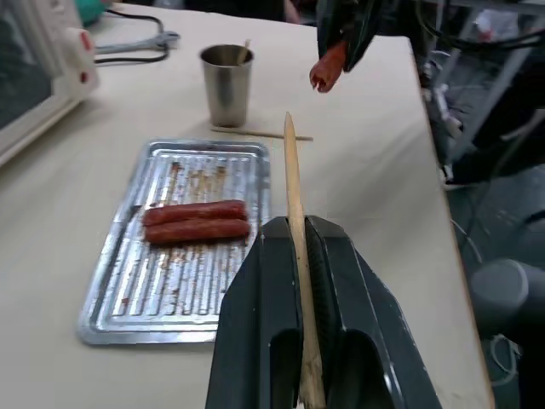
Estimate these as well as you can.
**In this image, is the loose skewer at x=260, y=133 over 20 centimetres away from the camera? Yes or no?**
yes

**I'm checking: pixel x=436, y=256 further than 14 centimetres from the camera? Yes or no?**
yes

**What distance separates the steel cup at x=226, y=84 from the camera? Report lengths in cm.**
37.0

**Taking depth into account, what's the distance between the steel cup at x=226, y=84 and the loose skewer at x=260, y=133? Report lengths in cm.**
7.2

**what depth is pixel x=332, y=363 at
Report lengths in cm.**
6.2

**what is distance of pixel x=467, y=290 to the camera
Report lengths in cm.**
27.4

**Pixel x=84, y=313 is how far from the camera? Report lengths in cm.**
23.4

